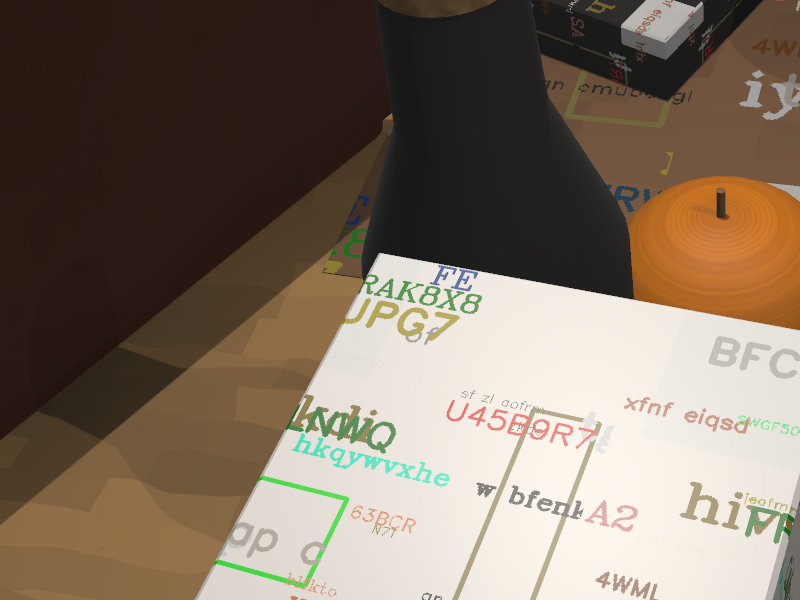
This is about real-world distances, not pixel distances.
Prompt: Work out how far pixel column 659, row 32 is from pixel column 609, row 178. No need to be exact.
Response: Around 56 mm.

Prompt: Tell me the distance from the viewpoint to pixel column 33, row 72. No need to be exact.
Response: Around 398 mm.

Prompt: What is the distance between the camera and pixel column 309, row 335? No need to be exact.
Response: Around 515 mm.

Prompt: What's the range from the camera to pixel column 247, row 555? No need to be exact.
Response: Around 204 mm.

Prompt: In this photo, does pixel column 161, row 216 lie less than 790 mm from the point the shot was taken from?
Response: Yes.

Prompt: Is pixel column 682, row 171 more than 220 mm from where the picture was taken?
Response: Yes.

